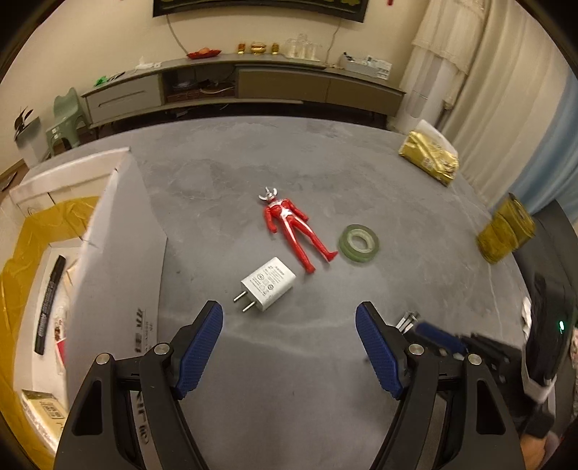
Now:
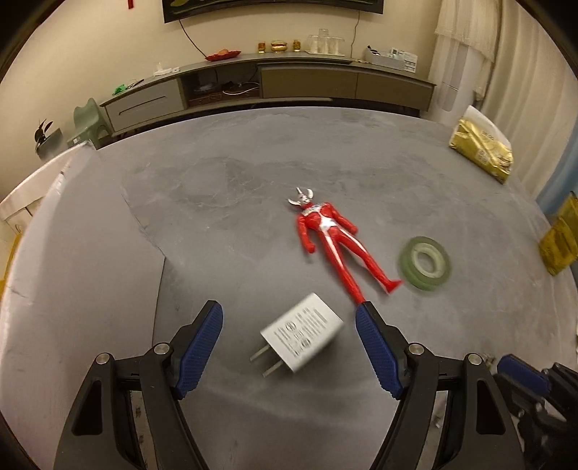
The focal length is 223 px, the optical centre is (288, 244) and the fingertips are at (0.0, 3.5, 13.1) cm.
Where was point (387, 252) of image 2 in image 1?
[329, 234]
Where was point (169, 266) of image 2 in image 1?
[171, 242]
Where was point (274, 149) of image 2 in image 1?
[248, 155]
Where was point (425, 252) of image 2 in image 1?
[359, 235]
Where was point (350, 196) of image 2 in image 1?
[305, 193]
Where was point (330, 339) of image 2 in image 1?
[288, 287]
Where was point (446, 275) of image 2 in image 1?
[375, 252]
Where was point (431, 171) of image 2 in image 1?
[376, 175]
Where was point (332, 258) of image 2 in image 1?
[289, 237]
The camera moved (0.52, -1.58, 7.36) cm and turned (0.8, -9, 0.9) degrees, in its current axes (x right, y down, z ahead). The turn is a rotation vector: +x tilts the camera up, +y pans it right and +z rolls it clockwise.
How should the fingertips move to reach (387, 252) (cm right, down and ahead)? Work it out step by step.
Same point in image 1: (329, 234)
Lens distortion: too large to triangulate
Depth by eye ≈ 17.3 cm
Right of the camera ≈ 8.2 cm
Down from the camera ≈ 0.7 cm
From the fingertips = (right, down, depth) − fingertips = (8.2, 0.7, 17.3) − (0.0, 3.5, 13.1) = (8.2, -2.8, 4.2) cm
Would the fingertips close on that exact spot? no
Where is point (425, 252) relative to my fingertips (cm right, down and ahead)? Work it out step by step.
Same point in image 1: (359, 235)
Lens distortion: too large to triangulate
Depth by eye ≈ 16.5 cm
Right of the camera ≈ 11.7 cm
Down from the camera ≈ 0.7 cm
From the fingertips = (right, down, depth) − fingertips = (11.7, 0.7, 16.5) − (0.0, 3.5, 13.1) = (11.7, -2.8, 3.4) cm
Would the fingertips close on that exact spot? no
